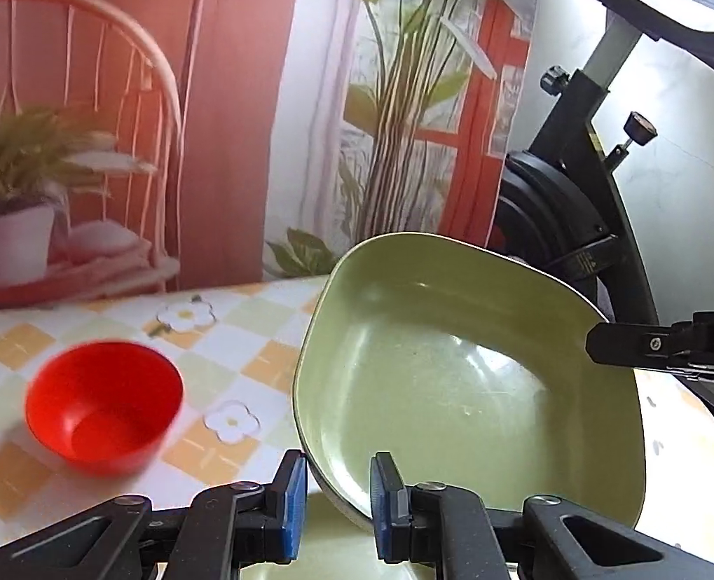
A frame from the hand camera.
The surface at (40,387) lies at roughly 0.327 m from the camera.
The distance from the camera to the bowl seen at (104,404) is 0.373 m.
The camera is separated from the exercise bike seen at (589,201) by 0.818 m.
Measured point to point, the plate seen at (467,383) and the exercise bike seen at (589,201) are 0.712 m apart.
The surface at (244,8) is at a depth of 0.486 m.
